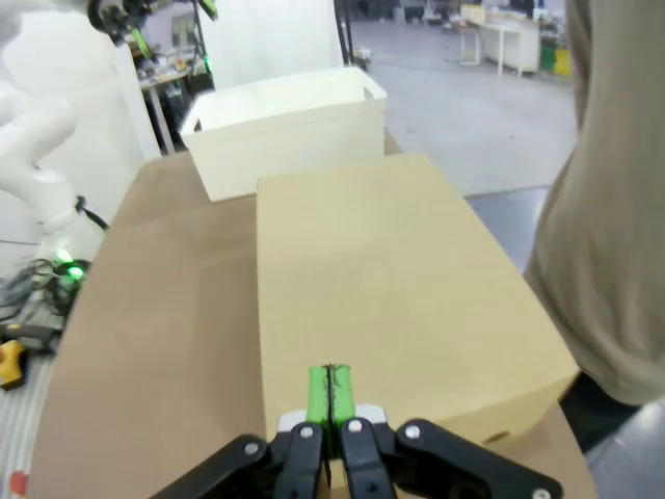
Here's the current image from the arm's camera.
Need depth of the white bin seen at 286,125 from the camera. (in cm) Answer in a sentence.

The estimated depth of the white bin seen at 286,125 from the camera is 58.3 cm.

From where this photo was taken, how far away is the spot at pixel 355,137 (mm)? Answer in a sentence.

The spot at pixel 355,137 sits 624 mm from the camera.

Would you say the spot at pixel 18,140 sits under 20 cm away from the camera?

no

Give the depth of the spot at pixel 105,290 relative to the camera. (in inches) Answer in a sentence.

The estimated depth of the spot at pixel 105,290 from the camera is 20.3 in.

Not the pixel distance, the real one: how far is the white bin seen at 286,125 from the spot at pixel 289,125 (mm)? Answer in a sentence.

The vector from the white bin seen at 286,125 to the spot at pixel 289,125 has a length of 5 mm.

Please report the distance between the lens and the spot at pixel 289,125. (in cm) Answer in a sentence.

In this image, the depth of the spot at pixel 289,125 is roughly 58.4 cm.

